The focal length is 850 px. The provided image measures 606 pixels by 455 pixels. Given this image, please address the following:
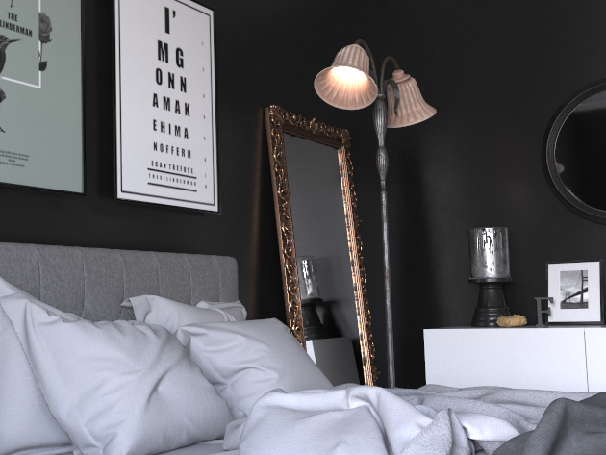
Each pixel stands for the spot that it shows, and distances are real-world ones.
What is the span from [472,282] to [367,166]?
111cm

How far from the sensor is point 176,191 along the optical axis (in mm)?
4022

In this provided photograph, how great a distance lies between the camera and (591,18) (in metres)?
5.56

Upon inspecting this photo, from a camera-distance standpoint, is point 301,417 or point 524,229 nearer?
point 301,417

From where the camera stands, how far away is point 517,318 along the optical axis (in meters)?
5.23

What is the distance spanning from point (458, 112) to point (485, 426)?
3.99 m

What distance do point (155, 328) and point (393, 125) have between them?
2.29m

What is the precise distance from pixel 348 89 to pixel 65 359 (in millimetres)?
2291

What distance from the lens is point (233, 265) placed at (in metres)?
4.21

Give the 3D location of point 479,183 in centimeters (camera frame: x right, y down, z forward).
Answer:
(118, -30, 584)

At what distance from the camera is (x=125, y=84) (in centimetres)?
376

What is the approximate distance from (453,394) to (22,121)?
1.89 meters

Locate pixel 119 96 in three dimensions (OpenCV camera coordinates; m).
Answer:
(-0.81, -0.58, 3.72)

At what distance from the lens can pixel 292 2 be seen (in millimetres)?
5265

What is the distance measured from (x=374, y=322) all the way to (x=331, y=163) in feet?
3.97

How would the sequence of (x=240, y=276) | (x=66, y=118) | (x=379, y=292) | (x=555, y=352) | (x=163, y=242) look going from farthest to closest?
(x=379, y=292)
(x=555, y=352)
(x=240, y=276)
(x=163, y=242)
(x=66, y=118)

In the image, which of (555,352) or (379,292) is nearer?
(555,352)

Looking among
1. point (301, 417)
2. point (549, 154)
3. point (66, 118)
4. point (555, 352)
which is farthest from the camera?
point (549, 154)

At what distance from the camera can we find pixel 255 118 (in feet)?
15.7

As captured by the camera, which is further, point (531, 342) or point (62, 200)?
point (531, 342)

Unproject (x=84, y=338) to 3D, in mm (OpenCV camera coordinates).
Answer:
(-704, 357, 2701)

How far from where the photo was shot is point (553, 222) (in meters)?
5.59

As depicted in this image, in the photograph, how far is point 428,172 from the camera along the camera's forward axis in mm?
6028
